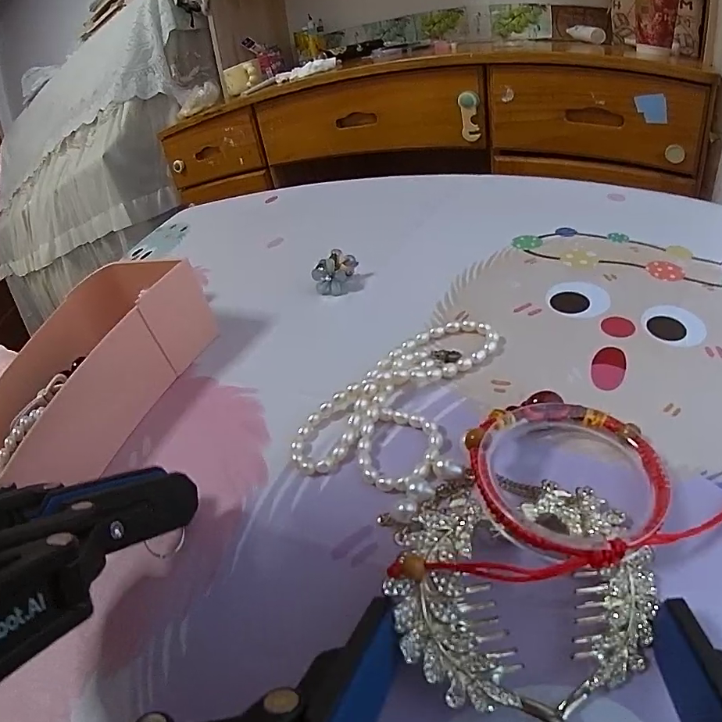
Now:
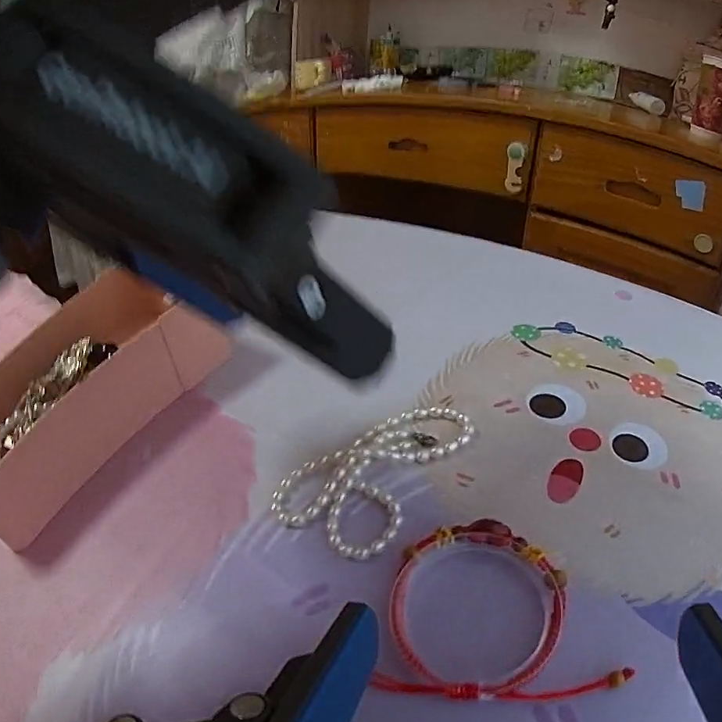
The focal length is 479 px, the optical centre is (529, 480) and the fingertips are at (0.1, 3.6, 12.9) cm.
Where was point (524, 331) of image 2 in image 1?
[525, 241]
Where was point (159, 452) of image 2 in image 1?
[160, 439]
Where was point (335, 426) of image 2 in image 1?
[345, 369]
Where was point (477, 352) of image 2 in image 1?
[481, 268]
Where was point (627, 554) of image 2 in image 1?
[694, 430]
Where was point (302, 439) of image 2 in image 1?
[312, 387]
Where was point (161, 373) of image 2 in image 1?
[149, 361]
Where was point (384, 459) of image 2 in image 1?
[408, 381]
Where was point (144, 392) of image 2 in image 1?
[134, 387]
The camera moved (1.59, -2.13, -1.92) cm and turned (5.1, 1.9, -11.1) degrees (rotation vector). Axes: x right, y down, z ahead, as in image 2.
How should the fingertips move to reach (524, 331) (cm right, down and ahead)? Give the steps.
Same point in image 1: (525, 241)
Lens distortion: too large to triangulate
Depth by eye: about 27.1 cm
Right of the camera: about -0.3 cm
Down from the camera: about -8.7 cm
Offset = (right, down, depth) - fingertips = (-0.3, -8.7, 27.1) - (0.1, 3.6, 12.9) = (-0.4, -12.3, 14.2) cm
Is that point where the fingertips would close? no
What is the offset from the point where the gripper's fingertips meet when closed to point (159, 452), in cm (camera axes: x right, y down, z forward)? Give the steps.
Same point in image 1: (160, 439)
Lens distortion: too large to triangulate
Depth by eye: about 18.3 cm
Right of the camera: about -18.2 cm
Down from the camera: about -1.4 cm
Offset = (right, down, depth) - fingertips = (-18.2, -1.4, 18.3) - (0.1, 3.6, 12.9) = (-18.3, -5.0, 5.4) cm
Is that point where the fingertips would close? no
